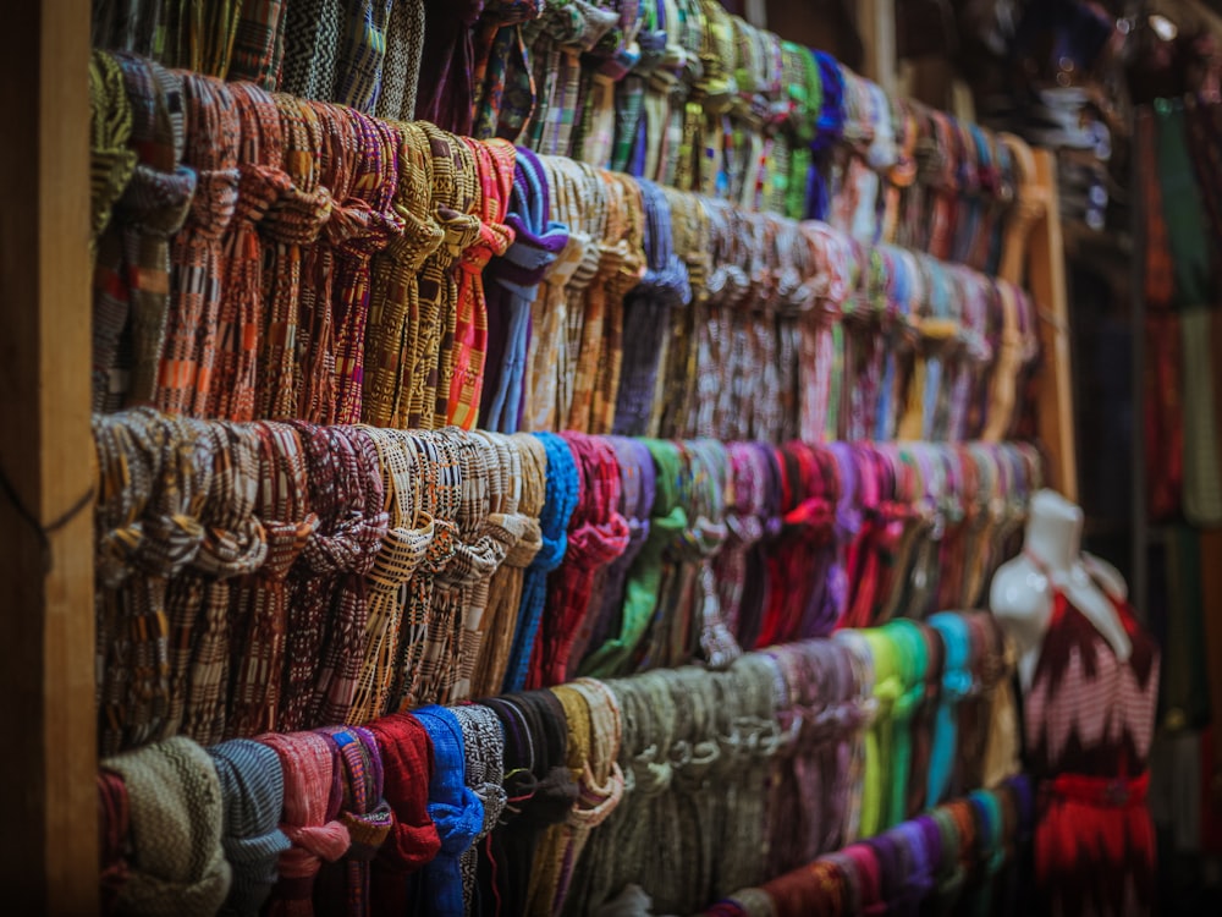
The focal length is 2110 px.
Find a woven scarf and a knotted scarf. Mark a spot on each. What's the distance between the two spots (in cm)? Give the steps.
Woven scarf: pixel (142, 241), depth ≈ 249.2 cm
Knotted scarf: pixel (201, 247), depth ≈ 255.7 cm
Difference in the image plane ≈ 5.7 cm
Depth difference = 255.7 - 249.2 = 6.5 cm
Total distance = √(difference in the image plane² + depth difference²) = √(5.7² + 6.5²) = 8.6 cm
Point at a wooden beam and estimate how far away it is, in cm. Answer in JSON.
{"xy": [1052, 333], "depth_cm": 436.3}
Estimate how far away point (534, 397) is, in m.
3.072
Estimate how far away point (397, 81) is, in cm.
284.9
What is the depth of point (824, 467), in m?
3.558
